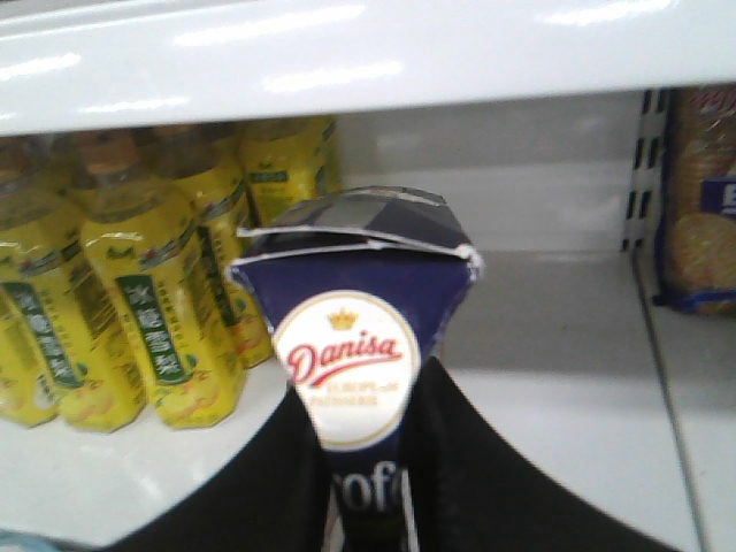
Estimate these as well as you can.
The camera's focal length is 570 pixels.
**Work out how far the surface at (478, 400) is from the camera's viewpoint. No need to be exact.**
409 mm.

**what is distance of the surface at (100, 154) to the camera
No need to be exact.**
351 mm.

**Point to a cracker pack, then give the depth in mm.**
(702, 196), 411 mm

**Please report the distance between the lens and the cookies at (351, 300). No need to be exact.**
88 mm.

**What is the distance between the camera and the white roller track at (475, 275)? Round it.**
Not in the image.

